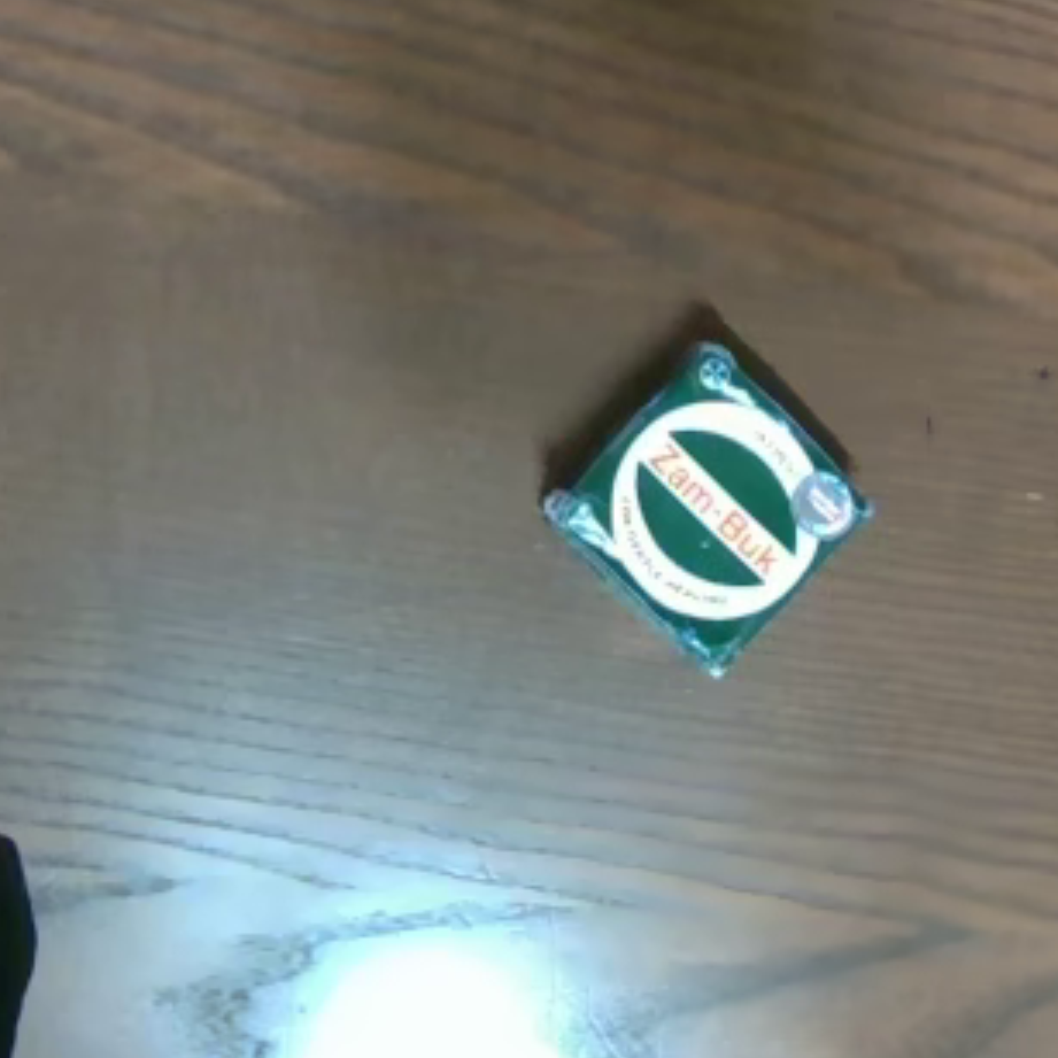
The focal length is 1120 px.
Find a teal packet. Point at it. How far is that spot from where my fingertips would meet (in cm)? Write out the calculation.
Where the fingertips would meet: pixel (558, 902), depth ≈ 9.5 cm
Teal packet: pixel (715, 504), depth ≈ 29.0 cm
Ahead = object depth - fingertip depth = 29.0 - 9.5 = 19.5 cm
Right of the fingertips ≈ 3.8 cm
Down from the fingertips ≈ -3.4 cm
Distance = √(ahead² + right² + down²) = √(19.5² + 3.8² + (-3.4)²) = 20.2 cm
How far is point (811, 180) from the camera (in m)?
0.317
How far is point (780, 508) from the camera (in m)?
0.292
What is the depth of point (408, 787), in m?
0.305
